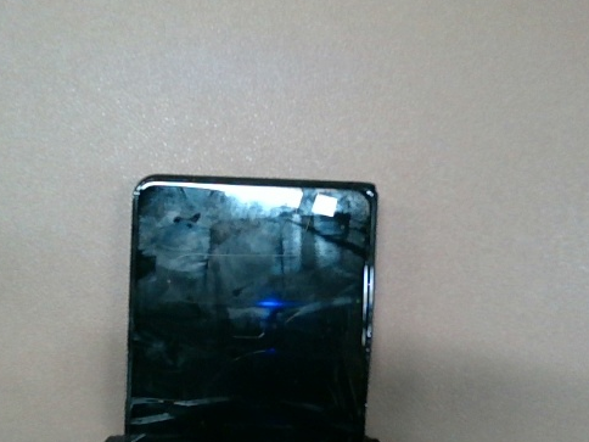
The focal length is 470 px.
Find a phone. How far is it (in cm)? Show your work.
Pixel: (254, 268)
Edge pixels: (129, 374), (366, 383)
Size in the image = √((366 - 129)² + (383 - 374)²) = 237 px
True size ≈ 7.1 cm
Distance = focal length · true size / size in the image = 470 · 7.1 / 237 = 14.1 cm
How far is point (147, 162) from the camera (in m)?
0.149
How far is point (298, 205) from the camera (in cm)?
13.8
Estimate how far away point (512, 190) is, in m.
0.149
